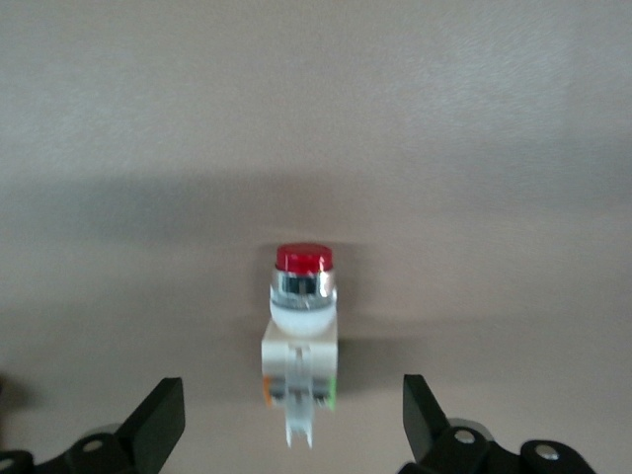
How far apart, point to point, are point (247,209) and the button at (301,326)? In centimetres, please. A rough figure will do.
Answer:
6 cm
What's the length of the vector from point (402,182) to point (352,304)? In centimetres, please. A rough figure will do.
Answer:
6 cm
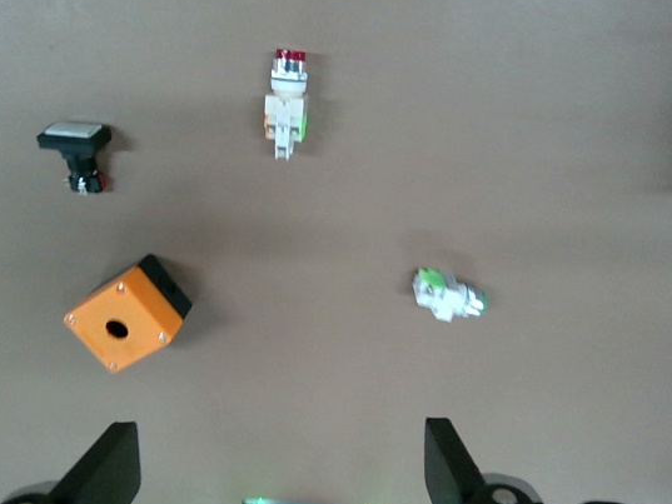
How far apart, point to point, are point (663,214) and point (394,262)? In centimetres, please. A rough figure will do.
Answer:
24 cm
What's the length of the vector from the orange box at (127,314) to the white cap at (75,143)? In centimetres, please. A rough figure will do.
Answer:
15 cm
